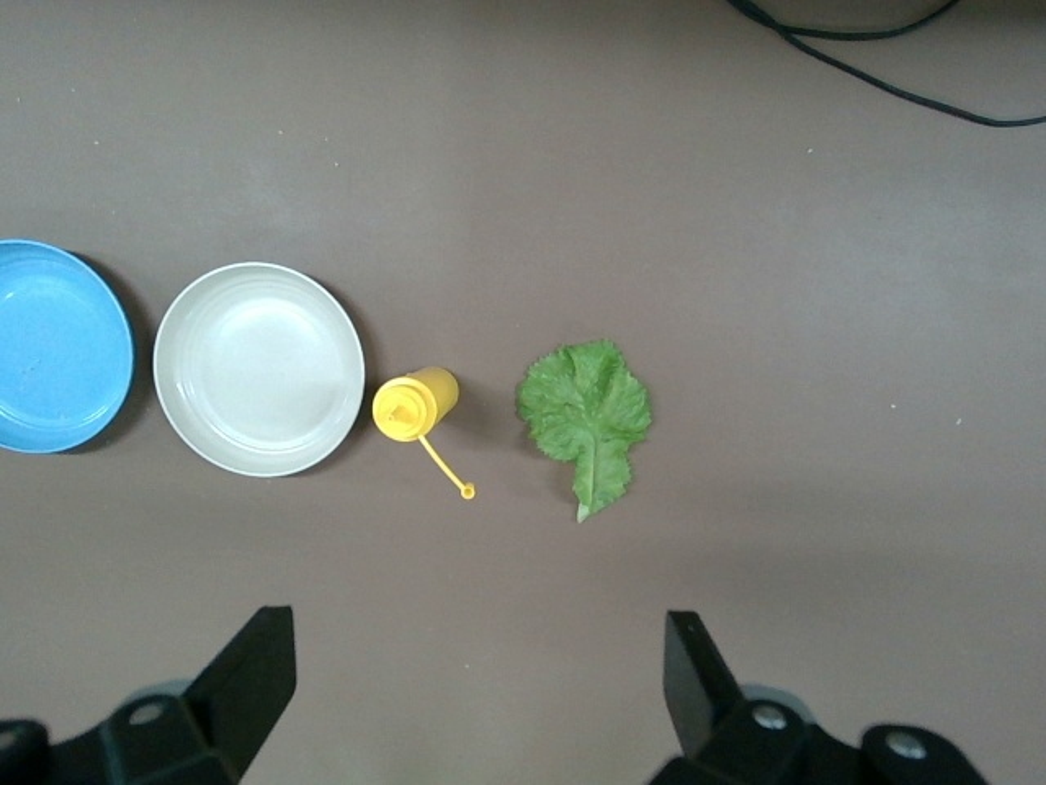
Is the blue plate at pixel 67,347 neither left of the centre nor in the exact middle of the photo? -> No.
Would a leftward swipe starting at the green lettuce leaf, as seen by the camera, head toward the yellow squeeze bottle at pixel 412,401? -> Yes.
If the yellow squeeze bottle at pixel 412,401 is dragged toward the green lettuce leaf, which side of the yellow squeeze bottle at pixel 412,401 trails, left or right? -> Left.
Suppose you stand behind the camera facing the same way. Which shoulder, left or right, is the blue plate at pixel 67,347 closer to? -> Left.
